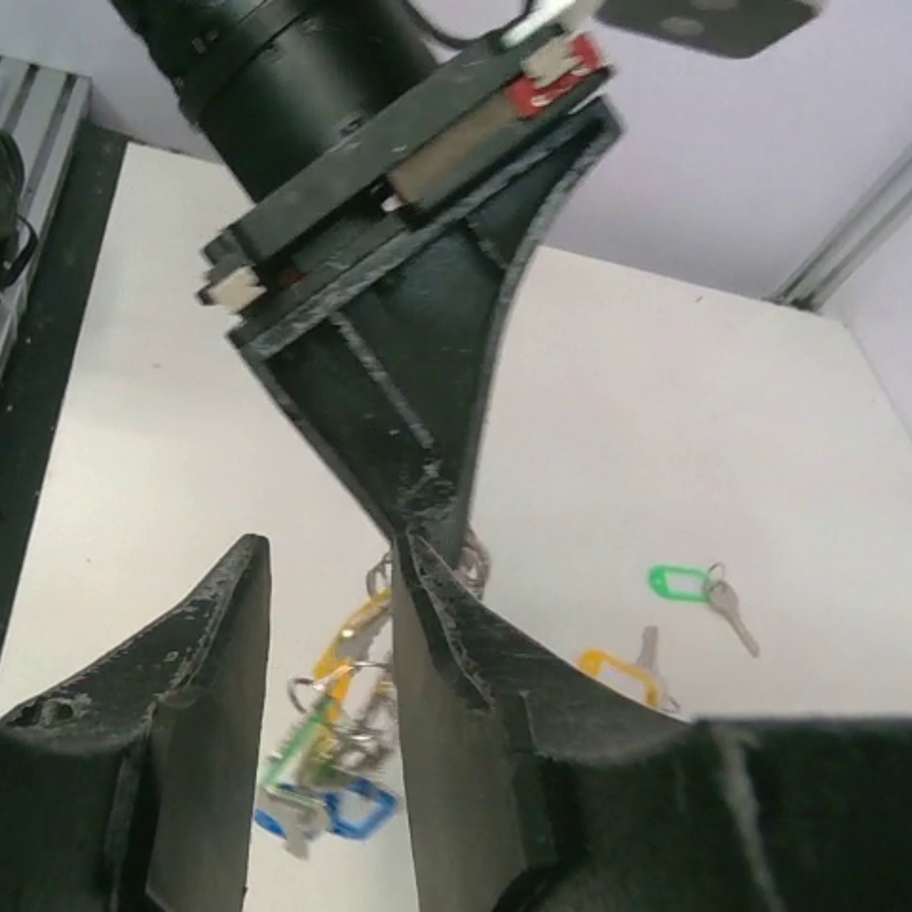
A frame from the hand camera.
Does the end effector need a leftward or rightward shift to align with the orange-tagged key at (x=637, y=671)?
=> Right, as far as I can tell.
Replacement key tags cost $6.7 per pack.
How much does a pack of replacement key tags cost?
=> $6.7 per pack
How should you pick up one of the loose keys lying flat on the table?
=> Pinch it gently by its plastic tag or ring and lift it slowly so it doesn't slip.
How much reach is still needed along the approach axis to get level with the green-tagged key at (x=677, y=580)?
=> Still 7.5 inches.
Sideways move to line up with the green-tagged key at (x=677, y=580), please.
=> It's 8.8 inches right.
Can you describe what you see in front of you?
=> A white tabletop holds several keys with colourful plastic tags, some loose and some bunched together. A black robotic arm with a tapered gripper reaches down to the bunch, and the dark jaws of my own gripper are in the foreground. Pale walls and metal framing surround the table.
